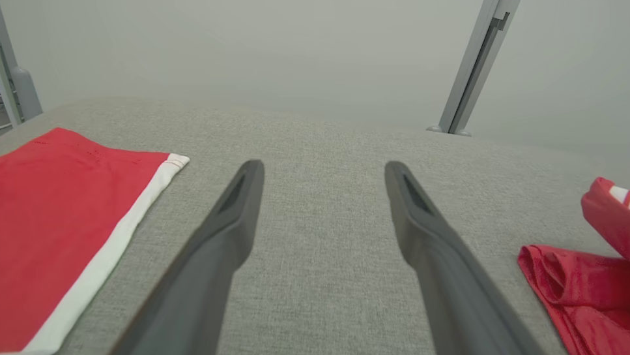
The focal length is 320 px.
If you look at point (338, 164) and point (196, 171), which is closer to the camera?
point (196, 171)

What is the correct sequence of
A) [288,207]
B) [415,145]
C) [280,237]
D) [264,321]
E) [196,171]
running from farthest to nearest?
[415,145], [196,171], [288,207], [280,237], [264,321]

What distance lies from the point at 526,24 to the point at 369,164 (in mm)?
524

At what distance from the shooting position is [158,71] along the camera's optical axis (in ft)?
2.279

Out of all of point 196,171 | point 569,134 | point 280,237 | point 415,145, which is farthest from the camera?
point 569,134

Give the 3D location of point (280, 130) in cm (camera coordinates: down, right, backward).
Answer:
(-5.4, -3.9, -36.6)

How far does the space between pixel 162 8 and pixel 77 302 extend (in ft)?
2.005

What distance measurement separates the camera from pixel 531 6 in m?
0.550

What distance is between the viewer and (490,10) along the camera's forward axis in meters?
0.565

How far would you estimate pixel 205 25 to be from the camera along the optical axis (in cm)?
62.6

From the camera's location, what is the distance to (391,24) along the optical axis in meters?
0.592

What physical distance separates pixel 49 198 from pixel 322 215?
0.203 metres

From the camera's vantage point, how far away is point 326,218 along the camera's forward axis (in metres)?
0.253

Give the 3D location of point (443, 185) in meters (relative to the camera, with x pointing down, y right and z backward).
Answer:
(0.007, 0.124, -0.304)

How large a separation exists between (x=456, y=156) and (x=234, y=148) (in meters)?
0.244

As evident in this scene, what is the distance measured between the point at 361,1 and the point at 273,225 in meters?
0.509

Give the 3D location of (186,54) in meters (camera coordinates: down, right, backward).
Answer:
(-0.259, -0.271, -0.665)

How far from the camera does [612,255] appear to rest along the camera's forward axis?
247mm

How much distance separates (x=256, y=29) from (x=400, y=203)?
631 millimetres

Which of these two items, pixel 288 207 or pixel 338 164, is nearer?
pixel 288 207

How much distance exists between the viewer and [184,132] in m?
0.345

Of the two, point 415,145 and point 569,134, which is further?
point 569,134

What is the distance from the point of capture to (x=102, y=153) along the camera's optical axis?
28.9 cm
